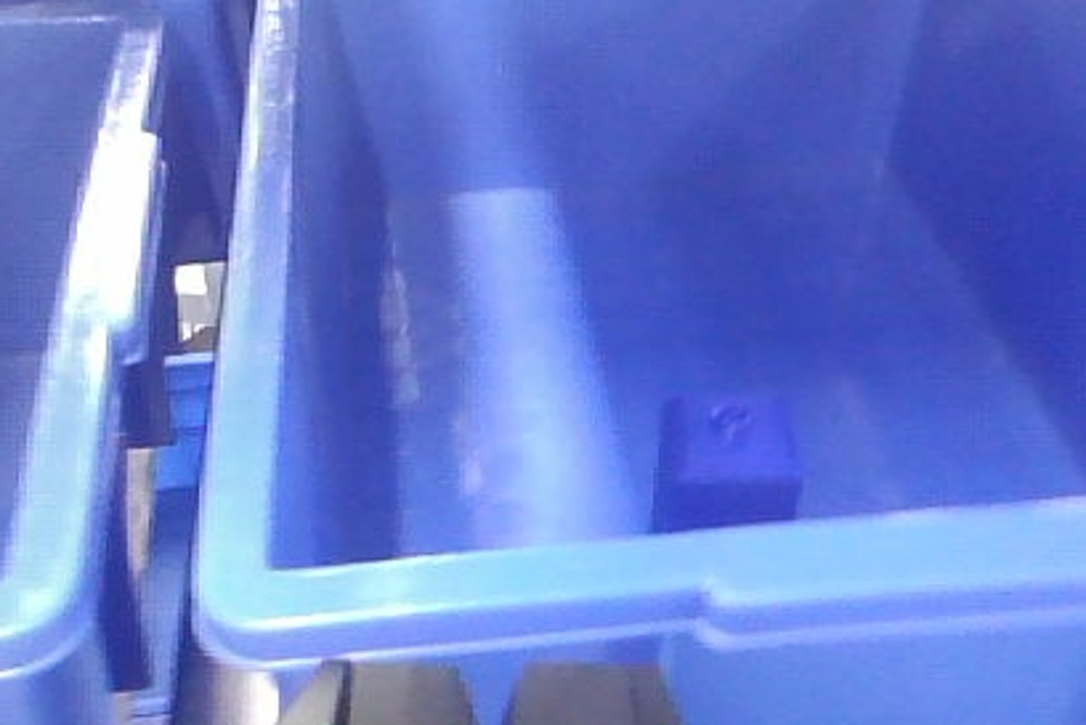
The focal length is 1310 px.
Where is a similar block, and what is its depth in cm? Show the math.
Location: (726, 455)
Endpoints: (657, 467), (798, 462)
Size in pixels = sqrt((798 - 657)^2 + (467 - 462)^2) = 141 px
Actual size ≈ 4.9 cm
Distance = focal length * actual size / size in pixels = 1310 * 4.9 / 141 = 45.5 cm
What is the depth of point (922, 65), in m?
0.69
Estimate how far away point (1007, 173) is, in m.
0.60
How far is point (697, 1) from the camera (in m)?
0.68
